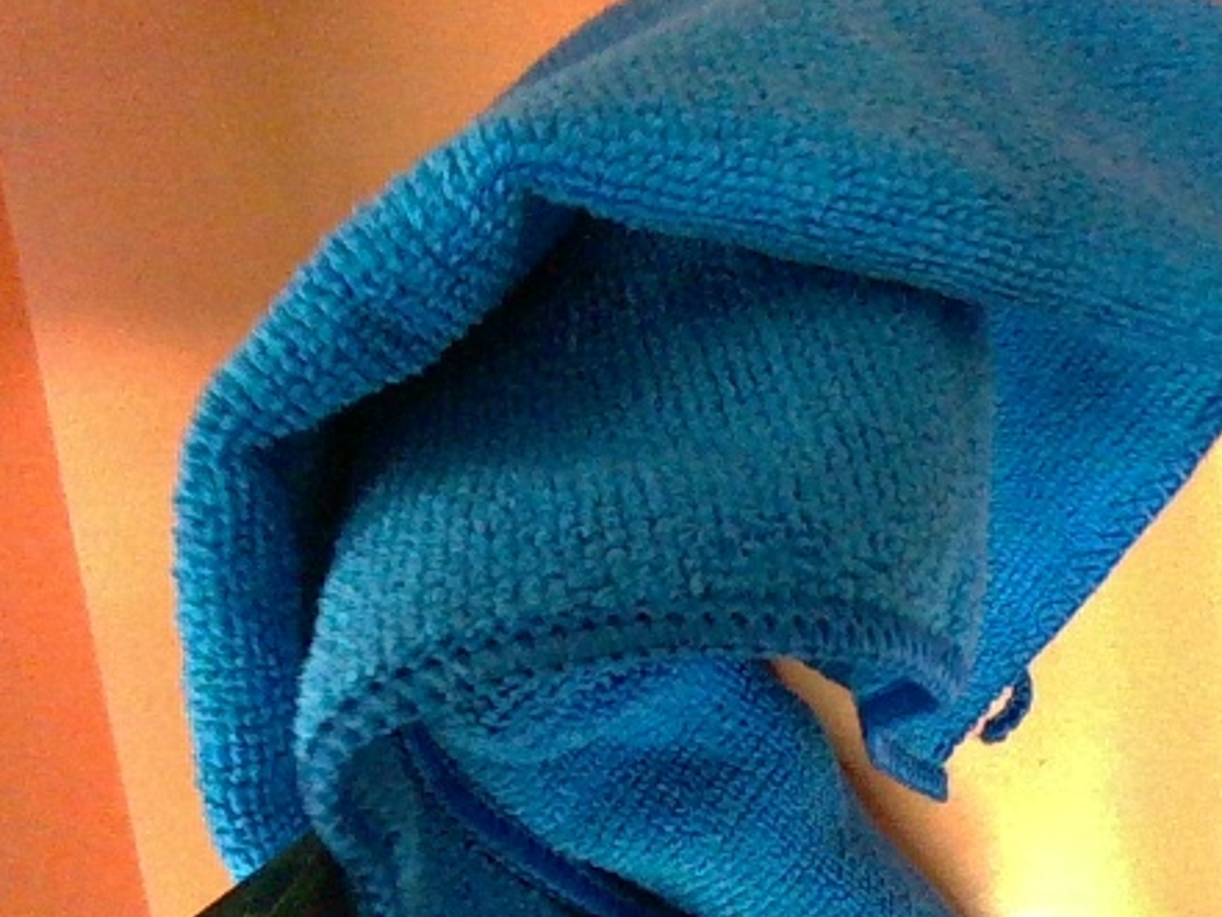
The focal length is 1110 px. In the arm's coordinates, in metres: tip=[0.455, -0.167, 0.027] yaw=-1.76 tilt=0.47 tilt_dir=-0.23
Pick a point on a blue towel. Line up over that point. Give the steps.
Blue towel: pixel (744, 566)
Spot straight below the gripper: (755, 736)
Gap right in the picture ≈ -0.006 m
Gap up in the picture ≈ 0.026 m
Picture right, in the arm's axes = (cos(yaw), sin(yaw)) = (cos(-1.76), sin(-1.76)) = (-0.188, -0.982)
Picture up, in the arm's axes = (-sin(yaw), cos(yaw)) = (0.982, -0.188)
Move = gap right × picture right + gap up × picture up = -0.006 × (-0.188, -0.982) + 0.026 × (0.982, -0.188) = (0.027, 0.001) m
Target = tip + move = (0.455, -0.167) + (0.027, 0.001) = (0.482, -0.166) m
Length of the move = √(0.027² + 0.001²) = 0.027 m
Already lined up (within 0.02 m)? 0.027 ≥ 0.02, so no
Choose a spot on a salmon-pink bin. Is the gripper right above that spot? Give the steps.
Salmon-pink bin: pixel (51, 480)
Spot straight below the gripper: (755, 736)
Gap right in the picture ≈ -0.134 m
Gap up in the picture ≈ 0.039 m
Picture right, in the arm's axes = (cos(yaw), sin(yaw)) = (cos(-1.76), sin(-1.76)) = (-0.188, -0.982)
Picture up, in the arm's axes = (-sin(yaw), cos(yaw)) = (0.982, -0.188)
Move = gap right × picture right + gap up × picture up = -0.134 × (-0.188, -0.982) + 0.039 × (0.982, -0.188) = (0.063, 0.124) m
Target = tip + move = (0.455, -0.167) + (0.063, 0.124) = (0.518, -0.043) m
Length of the move = √(0.063² + 0.124²) = 0.139 m
Lined up (within 0.02 m)? 0.139 ≥ 0.02, so no
